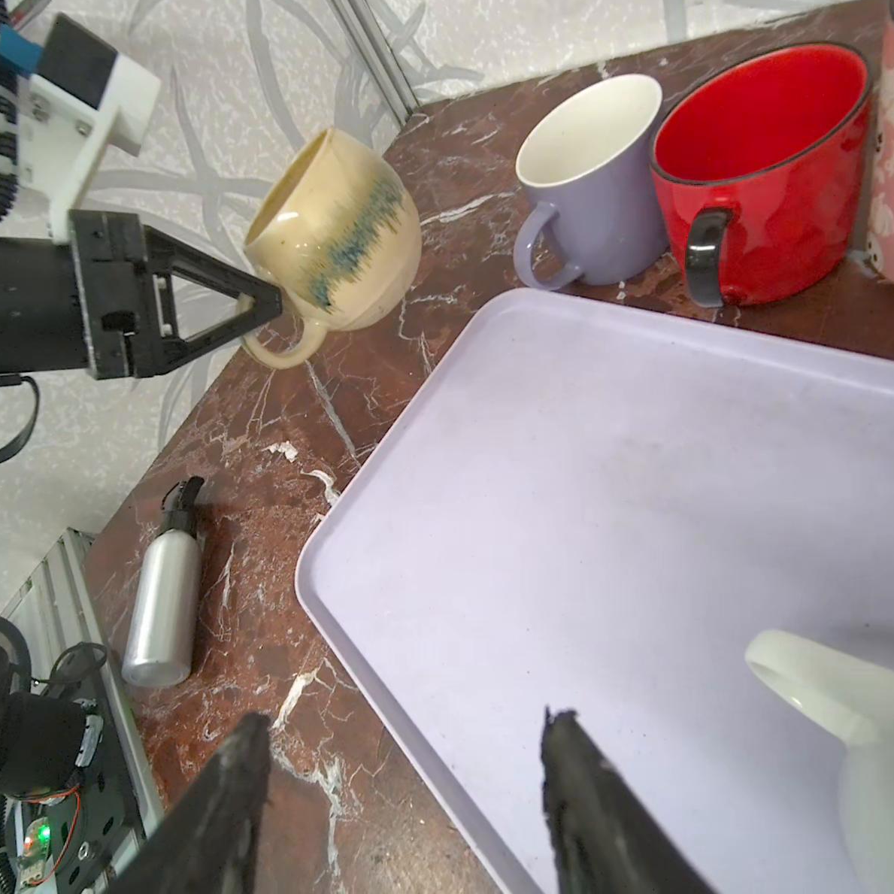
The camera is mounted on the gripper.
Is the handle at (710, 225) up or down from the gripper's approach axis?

Up.

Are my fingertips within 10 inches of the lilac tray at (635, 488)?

Yes.

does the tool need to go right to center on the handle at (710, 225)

Yes.

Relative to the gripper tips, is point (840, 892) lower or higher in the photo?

Lower.

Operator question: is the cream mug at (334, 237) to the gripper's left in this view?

Yes.

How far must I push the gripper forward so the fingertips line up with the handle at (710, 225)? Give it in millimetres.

~187 millimetres.

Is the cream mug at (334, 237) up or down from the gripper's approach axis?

Up.

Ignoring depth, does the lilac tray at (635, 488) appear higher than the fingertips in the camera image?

Yes.

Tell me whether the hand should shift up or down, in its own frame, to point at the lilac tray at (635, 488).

Down.

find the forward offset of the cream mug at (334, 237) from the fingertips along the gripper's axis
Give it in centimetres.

~23.2 centimetres.

